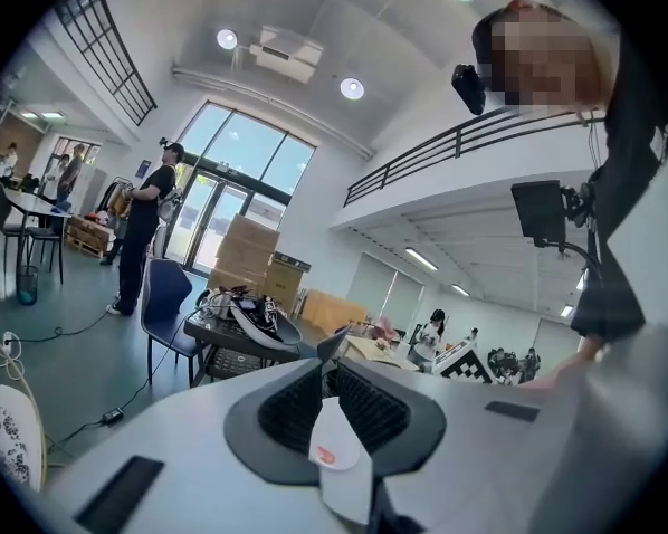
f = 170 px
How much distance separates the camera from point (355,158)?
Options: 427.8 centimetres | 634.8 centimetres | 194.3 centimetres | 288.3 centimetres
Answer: 427.8 centimetres
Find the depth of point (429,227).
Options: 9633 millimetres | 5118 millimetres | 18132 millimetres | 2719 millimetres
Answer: 2719 millimetres
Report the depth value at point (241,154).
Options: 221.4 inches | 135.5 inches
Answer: 135.5 inches
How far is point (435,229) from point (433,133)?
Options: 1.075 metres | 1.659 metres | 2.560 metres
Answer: 1.659 metres
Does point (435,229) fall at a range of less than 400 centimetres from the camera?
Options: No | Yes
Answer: Yes
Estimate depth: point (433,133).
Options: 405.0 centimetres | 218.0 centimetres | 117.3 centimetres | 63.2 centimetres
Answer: 218.0 centimetres
